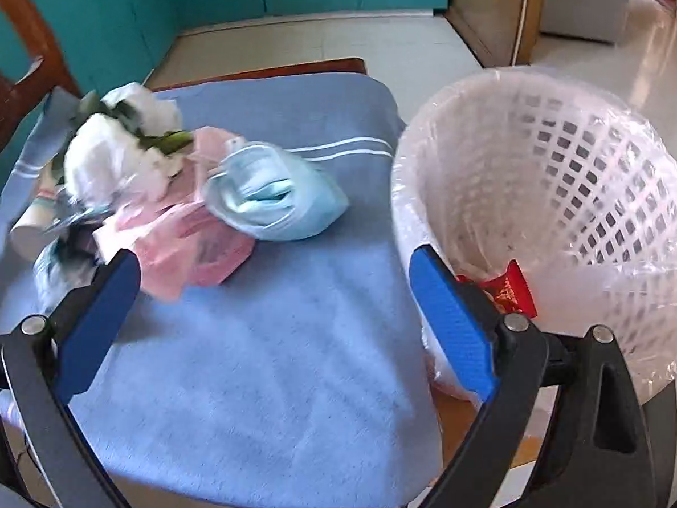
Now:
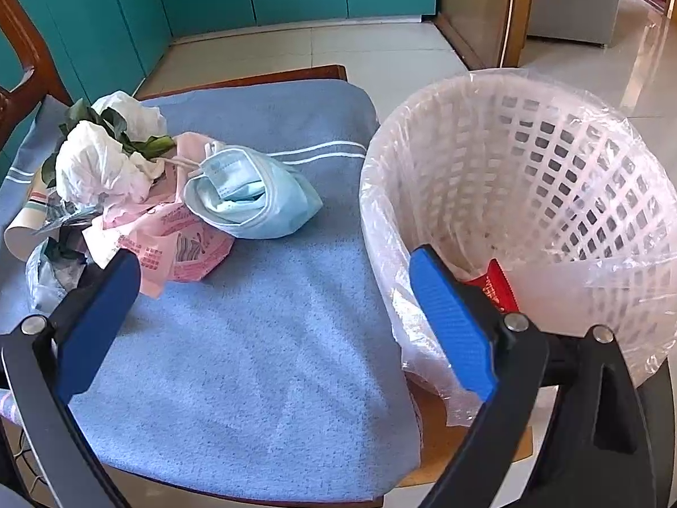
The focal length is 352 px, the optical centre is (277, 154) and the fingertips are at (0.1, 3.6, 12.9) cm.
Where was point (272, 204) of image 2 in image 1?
[299, 205]
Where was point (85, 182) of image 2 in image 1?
[98, 180]
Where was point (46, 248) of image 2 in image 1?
[55, 248]
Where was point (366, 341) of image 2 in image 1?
[395, 349]
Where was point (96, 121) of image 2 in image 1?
[110, 114]
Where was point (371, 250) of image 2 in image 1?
[404, 253]
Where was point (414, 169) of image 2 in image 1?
[440, 168]
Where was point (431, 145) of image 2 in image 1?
[456, 143]
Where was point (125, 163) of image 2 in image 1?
[141, 160]
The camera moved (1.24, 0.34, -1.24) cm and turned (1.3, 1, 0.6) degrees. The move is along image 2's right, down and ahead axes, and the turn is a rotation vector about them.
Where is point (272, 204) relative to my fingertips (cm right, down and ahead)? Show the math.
Same point in image 1: (299, 205)
Lens distortion: small
Corrected for the turn = (299, 205) rotated by (-1.3, -1, -0.6) degrees = (293, 213)
Disparity in x = 293 - 272 = 21 px
Pixels from centre = 293 - 277 = 16 px
Depth = (focal length * move right - pixels from centre * move ahead) / disparity = (352 * 1.24 - 16 * (-1.24)) / 21 = (436.48 - (-19.84)) / 21 = 456.32 / 21 = 21.7 cm
Right of the camera = (x - centre x) * depth / focal length = (272 - 277) * 21.7 / 352 = -0.3 cm
Down from the camera = (y - centre y) * depth / focal length = (204 - 154) * 21.7 / 352 = 3.1 cm
Offset = (right, down, depth) - fingertips = (-0.3, 3.1, 21.7) - (0.1, 3.6, 12.9) = (-0.4, -0.5, 8.8) cm
If I closed now, would that point be between the fingertips? no
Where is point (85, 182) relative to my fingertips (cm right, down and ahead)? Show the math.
Same point in image 1: (98, 180)
Lens distortion: too large to triangulate
Depth ~ 20.0 cm
Right of the camera ~ -12.3 cm
Down from the camera ~ 1.8 cm
Offset = (right, down, depth) - fingertips = (-12.3, 1.8, 20.0) - (0.1, 3.6, 12.9) = (-12.4, -1.8, 7.1) cm
If I closed now, would that point be between the fingertips? no
